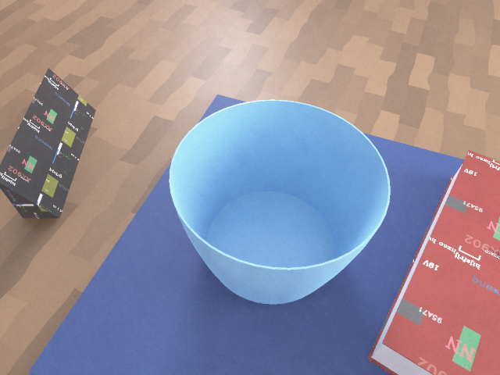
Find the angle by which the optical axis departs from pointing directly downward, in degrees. 38
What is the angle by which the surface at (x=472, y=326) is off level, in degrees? 0
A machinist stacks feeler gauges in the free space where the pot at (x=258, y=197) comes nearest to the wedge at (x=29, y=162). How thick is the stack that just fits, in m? 0.118
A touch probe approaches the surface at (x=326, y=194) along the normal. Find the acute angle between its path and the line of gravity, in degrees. 76
